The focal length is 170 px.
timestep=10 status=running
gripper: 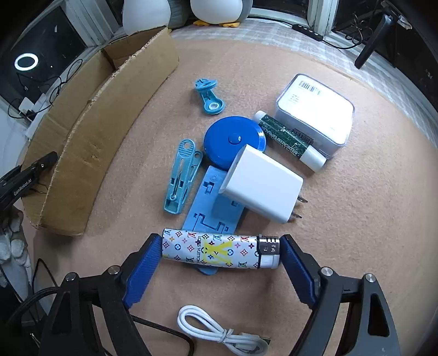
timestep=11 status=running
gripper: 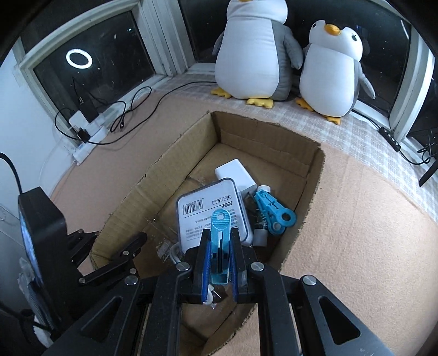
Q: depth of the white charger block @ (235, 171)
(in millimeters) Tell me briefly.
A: It's about 205 millimeters away.
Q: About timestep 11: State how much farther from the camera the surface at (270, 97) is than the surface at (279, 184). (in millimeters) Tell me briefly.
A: About 98 millimeters.
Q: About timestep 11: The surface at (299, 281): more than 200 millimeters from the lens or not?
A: No
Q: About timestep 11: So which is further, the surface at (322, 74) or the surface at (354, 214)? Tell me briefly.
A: The surface at (322, 74) is more distant.
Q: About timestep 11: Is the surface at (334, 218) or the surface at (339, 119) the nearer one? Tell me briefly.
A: The surface at (334, 218) is nearer the lens.
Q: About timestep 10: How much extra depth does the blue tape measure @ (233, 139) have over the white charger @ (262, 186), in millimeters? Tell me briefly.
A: My estimate is 29 millimeters.
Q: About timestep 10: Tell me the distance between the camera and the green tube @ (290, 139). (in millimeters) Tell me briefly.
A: 121 millimeters from the camera.
